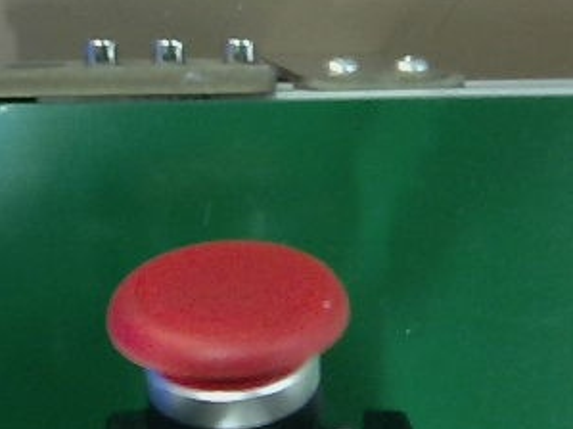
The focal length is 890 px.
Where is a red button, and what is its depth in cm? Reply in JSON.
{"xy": [229, 316], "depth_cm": 13.5}
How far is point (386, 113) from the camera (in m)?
0.18
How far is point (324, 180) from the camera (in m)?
0.18
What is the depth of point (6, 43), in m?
0.24
